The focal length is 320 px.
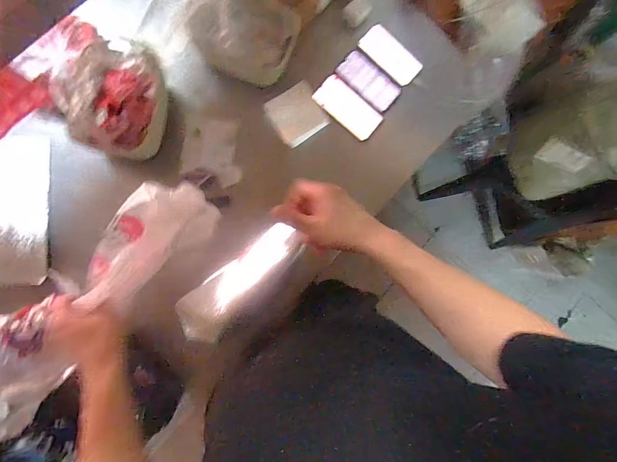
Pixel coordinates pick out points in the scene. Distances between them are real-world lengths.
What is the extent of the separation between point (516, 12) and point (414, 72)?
26.2cm

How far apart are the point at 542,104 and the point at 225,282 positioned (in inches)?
47.27

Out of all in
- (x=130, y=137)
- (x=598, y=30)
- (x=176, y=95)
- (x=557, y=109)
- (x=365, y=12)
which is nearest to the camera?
(x=130, y=137)

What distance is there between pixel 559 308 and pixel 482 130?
1224mm

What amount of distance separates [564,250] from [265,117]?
137.9 cm

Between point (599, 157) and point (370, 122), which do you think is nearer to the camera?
point (370, 122)

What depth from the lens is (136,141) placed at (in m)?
0.61

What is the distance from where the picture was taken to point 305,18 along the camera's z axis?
67.8 centimetres

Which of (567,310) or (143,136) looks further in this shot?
(567,310)

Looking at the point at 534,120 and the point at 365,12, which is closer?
the point at 365,12

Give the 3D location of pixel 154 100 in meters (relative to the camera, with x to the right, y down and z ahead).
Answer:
(-0.292, -0.248, 0.607)

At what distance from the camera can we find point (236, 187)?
725mm

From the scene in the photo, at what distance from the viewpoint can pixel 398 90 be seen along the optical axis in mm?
745

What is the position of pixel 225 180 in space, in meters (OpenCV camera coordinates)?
(-0.183, -0.112, 0.711)

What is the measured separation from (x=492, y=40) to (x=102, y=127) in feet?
2.87

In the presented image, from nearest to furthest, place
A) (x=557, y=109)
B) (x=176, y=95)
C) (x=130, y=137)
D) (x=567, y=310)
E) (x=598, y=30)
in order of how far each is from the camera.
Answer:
(x=130, y=137) → (x=176, y=95) → (x=598, y=30) → (x=557, y=109) → (x=567, y=310)

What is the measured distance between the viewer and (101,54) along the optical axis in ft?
1.94

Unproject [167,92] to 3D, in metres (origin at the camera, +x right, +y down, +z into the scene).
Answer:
(-0.303, -0.298, 0.689)

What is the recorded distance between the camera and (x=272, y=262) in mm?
580

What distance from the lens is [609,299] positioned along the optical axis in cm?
143.6

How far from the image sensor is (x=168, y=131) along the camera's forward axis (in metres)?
0.68

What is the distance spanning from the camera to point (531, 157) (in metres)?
1.11

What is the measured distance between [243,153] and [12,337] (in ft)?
1.81
